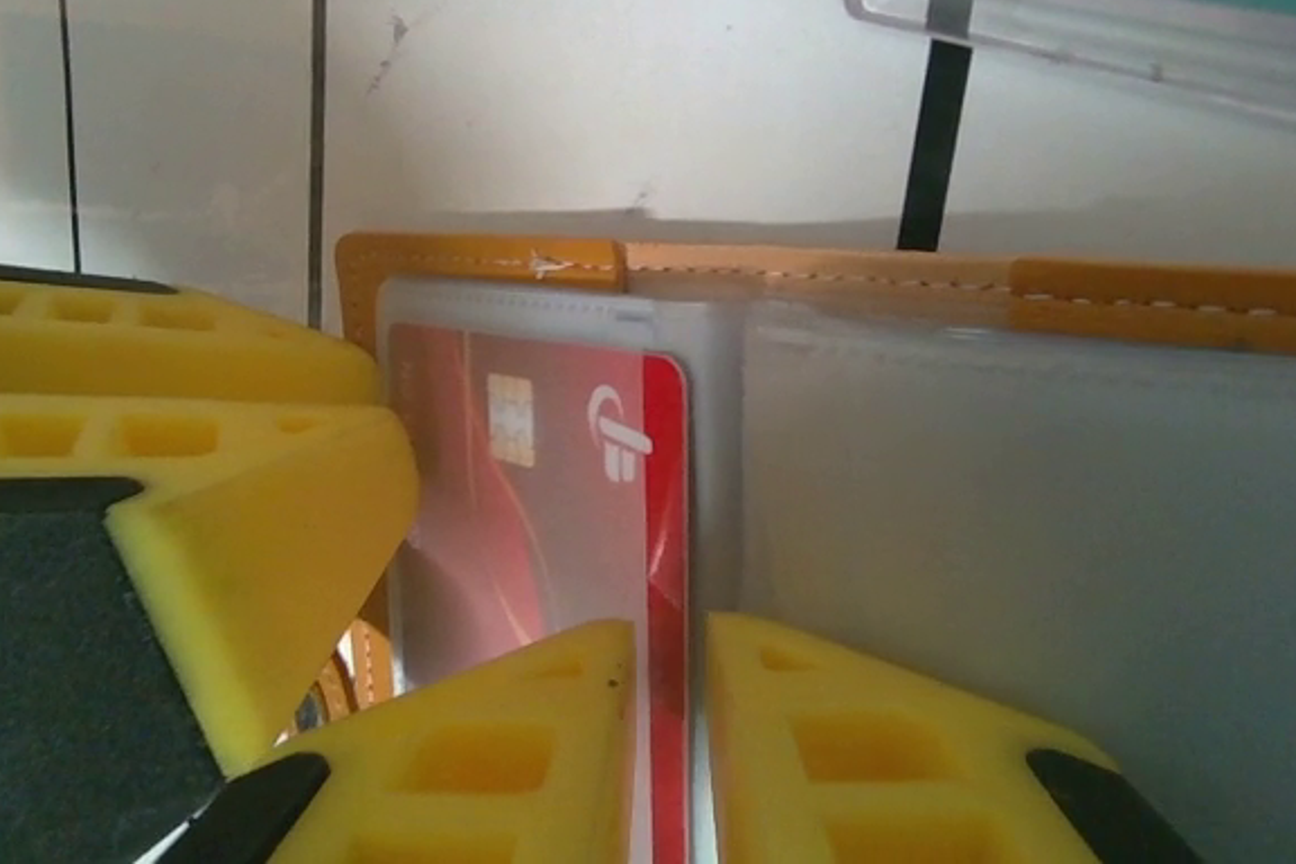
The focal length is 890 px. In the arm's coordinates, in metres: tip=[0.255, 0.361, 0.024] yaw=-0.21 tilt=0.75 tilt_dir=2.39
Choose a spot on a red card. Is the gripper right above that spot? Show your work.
Red card: at (552, 446)
Where the gripper would land: (689, 652)
Error right in the image ≈ -0.021 m
Error up in the image ≈ 0.020 m
Image right, in the arm's axes = (cos(yaw), sin(yaw)) = (cos(-0.21), sin(-0.21)) = (0.978, -0.208)
Image up, in the arm's axes = (-sin(yaw), cos(yaw)) = (0.208, 0.978)
Move = error right × image right + error up × image up = -0.021 × (0.978, -0.208) + 0.020 × (0.208, 0.978) = (-0.016, 0.024) m
Goal = tip + move = (0.255, 0.361) + (-0.016, 0.024) = (0.239, 0.385) m
Length of the move = √((-0.016)² + 0.024²) = 0.029 m
Lined up (within 0.02 m)? 0.029 ≥ 0.02, so no
